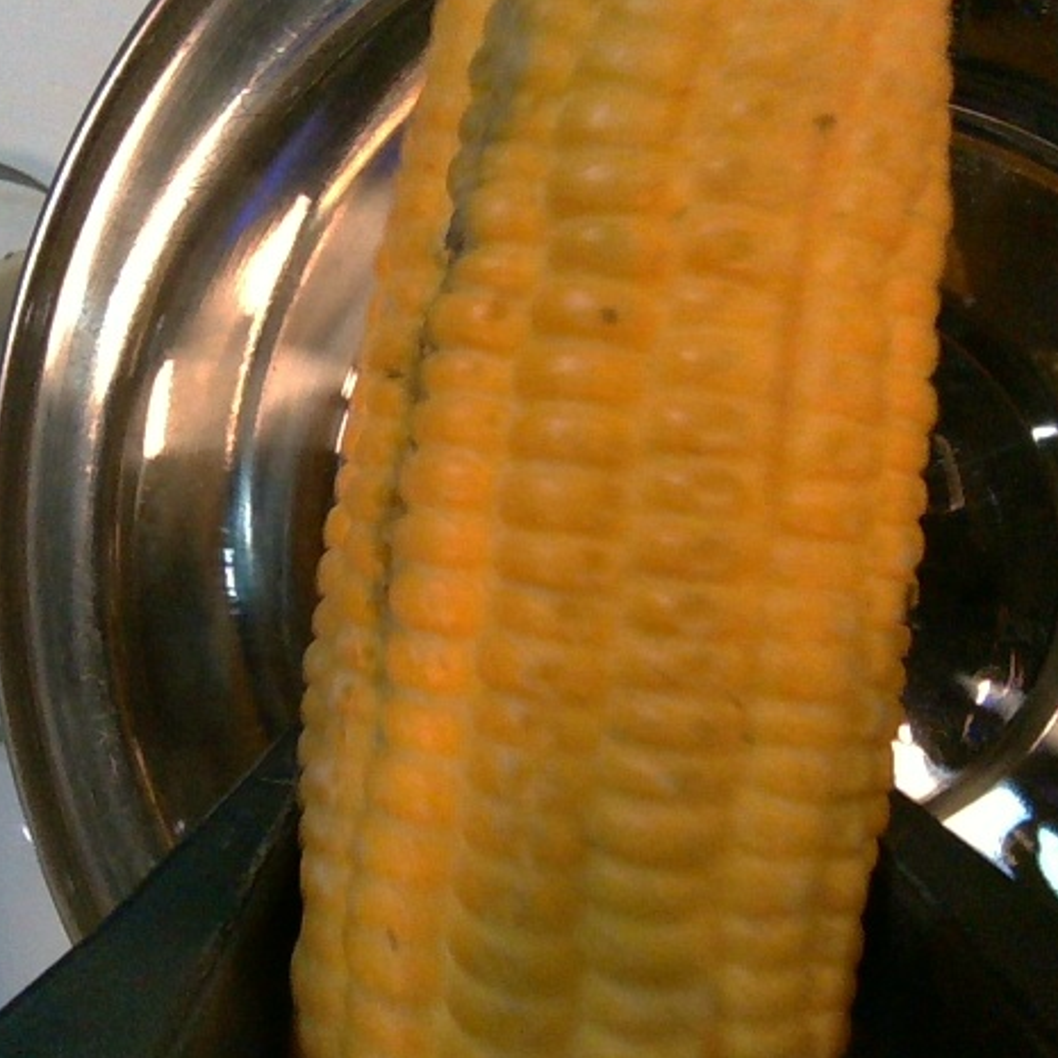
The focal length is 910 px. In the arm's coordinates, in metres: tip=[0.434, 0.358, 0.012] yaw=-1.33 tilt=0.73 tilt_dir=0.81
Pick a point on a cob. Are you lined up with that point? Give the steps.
Cob: at (635, 549)
Going straight down, the gripper lands at: (544, 737)
Gap right in the image ≈ 0.020 m
Gap up in the image ≈ 0.019 m
Image right, in the arm's axes = (cos(yaw), sin(yaw)) = (cos(-1.33), sin(-1.33)) = (0.238, -0.971)
Image up, in the arm's axes = (-sin(yaw), cos(yaw)) = (0.971, 0.238)
Move = gap right * image right + gap up * image up = 0.020 * (0.238, -0.971) + 0.019 * (0.971, 0.238) = (0.023, -0.015) m
New position = tip + move = (0.434, 0.358) + (0.023, -0.015) = (0.457, 0.343) m
Length of the move = sqrt(0.023^2 + (-0.015)^2) = 0.027 m
Lined up (within 0.02 m)? 0.027 >= 0.02, so no
